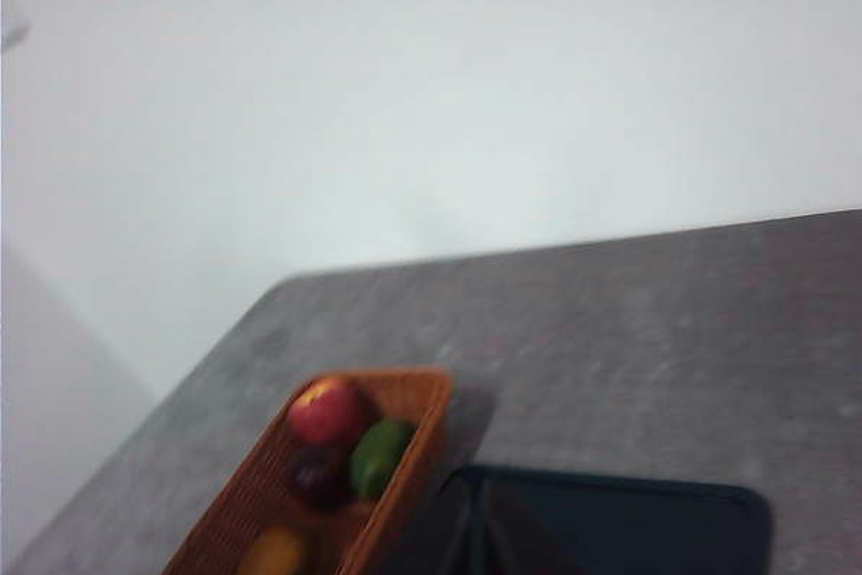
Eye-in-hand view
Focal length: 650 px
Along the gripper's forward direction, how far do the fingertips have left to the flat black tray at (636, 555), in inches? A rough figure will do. About 11 in.
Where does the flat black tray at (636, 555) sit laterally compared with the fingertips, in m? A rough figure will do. 0.12 m to the right.
